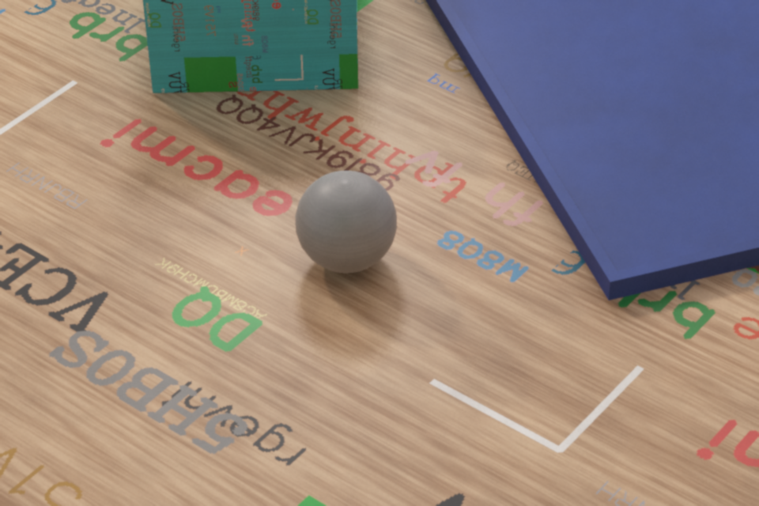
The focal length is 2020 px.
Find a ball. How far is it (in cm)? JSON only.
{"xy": [345, 221], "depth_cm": 82.6}
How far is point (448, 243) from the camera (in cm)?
86.9
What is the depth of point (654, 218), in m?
0.875
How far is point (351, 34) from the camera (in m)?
0.932
